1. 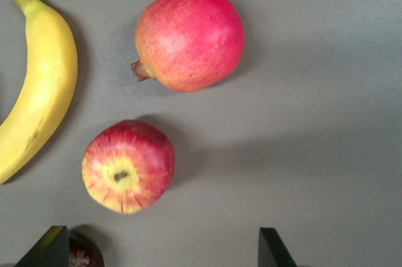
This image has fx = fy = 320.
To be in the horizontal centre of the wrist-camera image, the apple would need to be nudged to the right.
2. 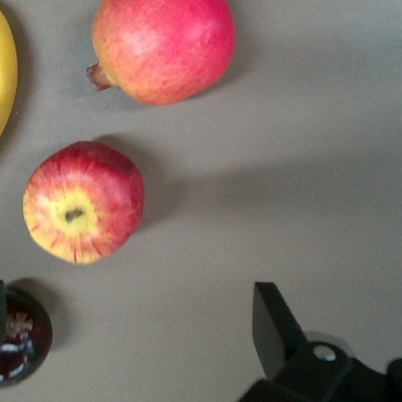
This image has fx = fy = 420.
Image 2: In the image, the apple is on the left.
